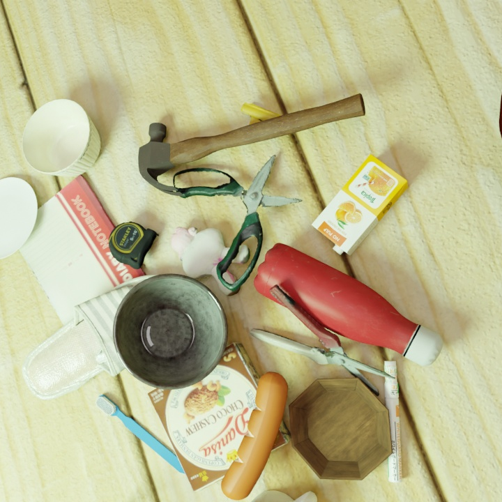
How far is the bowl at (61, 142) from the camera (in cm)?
95.9
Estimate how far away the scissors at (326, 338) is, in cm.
81.1
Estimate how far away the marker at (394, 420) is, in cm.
79.3
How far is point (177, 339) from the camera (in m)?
0.801
